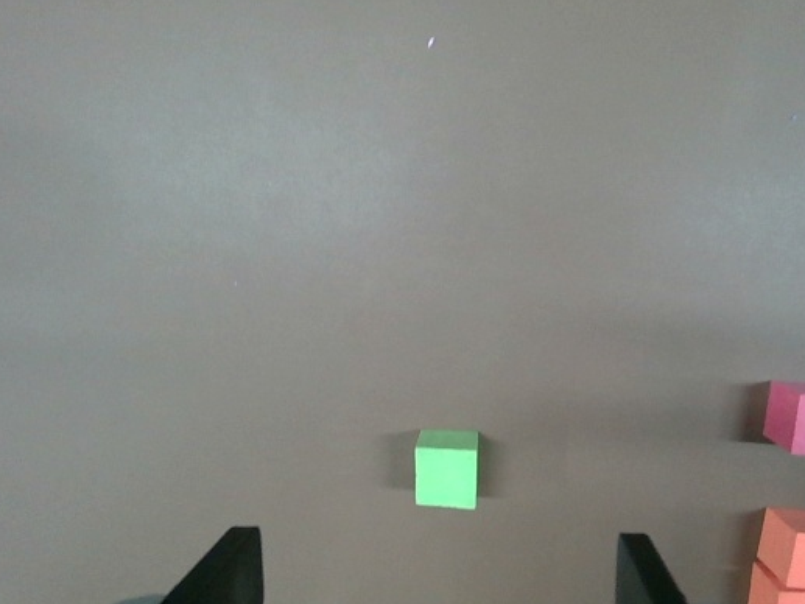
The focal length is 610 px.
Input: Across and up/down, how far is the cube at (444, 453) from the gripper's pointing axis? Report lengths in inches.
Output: left by 0.9 inches, down by 3.4 inches
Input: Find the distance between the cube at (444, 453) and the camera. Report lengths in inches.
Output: around 22.8 inches
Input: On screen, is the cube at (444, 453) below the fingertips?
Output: no
